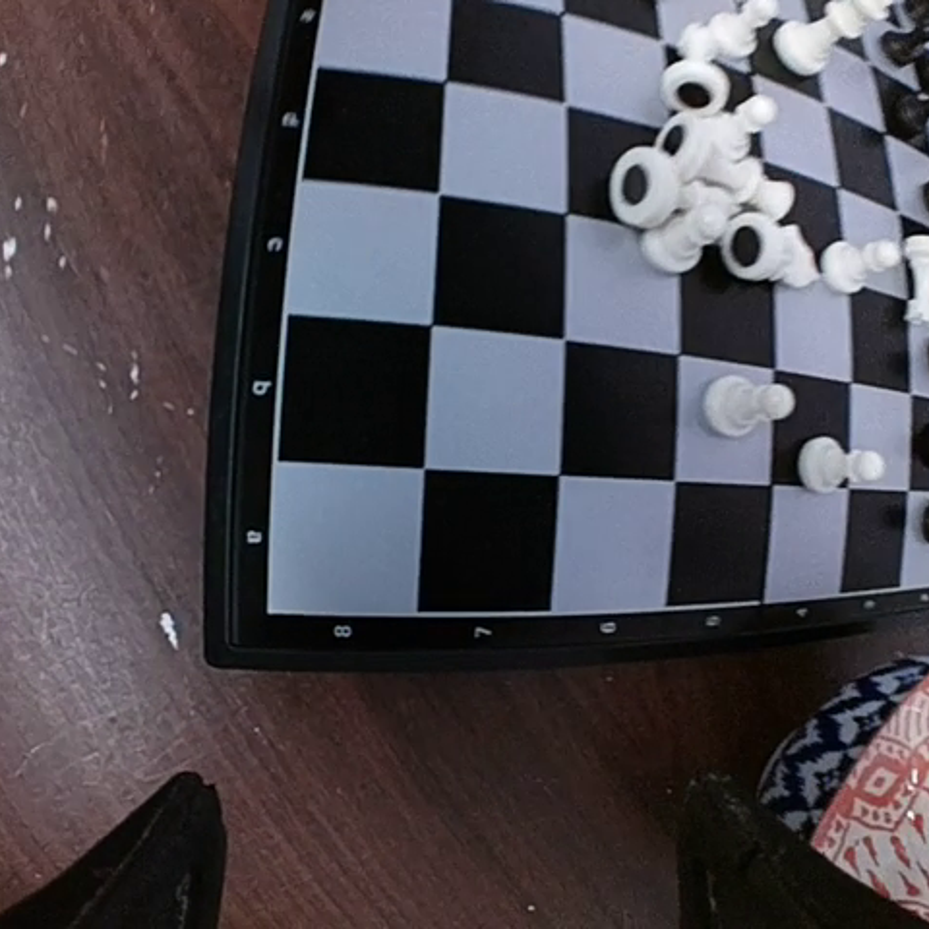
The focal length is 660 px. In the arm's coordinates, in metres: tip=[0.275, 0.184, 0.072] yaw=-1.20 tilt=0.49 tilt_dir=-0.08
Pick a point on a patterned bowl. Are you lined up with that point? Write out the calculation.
Patterned bowl: at (916, 775)
Going straight down, the gripper lands at: (386, 685)
Offset right in the picture ≈ 0.116 m
Offset up in the picture ≈ -0.024 m
Picture right, in the arm's axes = (cos(yaw), sin(yaw)) = (cos(-1.20), sin(-1.20)) = (0.362, -0.932)
Picture up, in the arm's axes = (-sin(yaw), cos(yaw)) = (0.932, 0.362)
Move = offset right × picture right + offset up × picture up = 0.116 × (0.362, -0.932) + (-0.024) × (0.932, 0.362) = (0.020, -0.117) m
New position = tip + move = (0.275, 0.184) + (0.020, -0.117) = (0.295, 0.067) m
Distance to move = √(0.020² + (-0.117)²) = 0.119 m
Lined up (within 0.02 m)? 0.119 ≥ 0.02, so no
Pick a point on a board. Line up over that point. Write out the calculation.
Board: at (486, 397)
Going straight down, the gripper lands at: (386, 685)
Offset right in the picture ≈ 0.021 m
Offset up in the picture ≈ 0.069 m
Picture right, in the arm's axes = (cos(yaw), sin(yaw)) = (cos(-1.20), sin(-1.20)) = (0.362, -0.932)
Picture up, in the arm's axes = (-sin(yaw), cos(yaw)) = (0.932, 0.362)
Move = offset right × picture right + offset up × picture up = 0.021 × (0.362, -0.932) + 0.069 × (0.932, 0.362) = (0.072, 0.005) m
New position = tip + move = (0.275, 0.184) + (0.072, 0.005) = (0.347, 0.189) m
Distance to move = √(0.072² + 0.005²) = 0.072 m
Already lined up (within 0.02 m)? 0.072 ≥ 0.02, so no
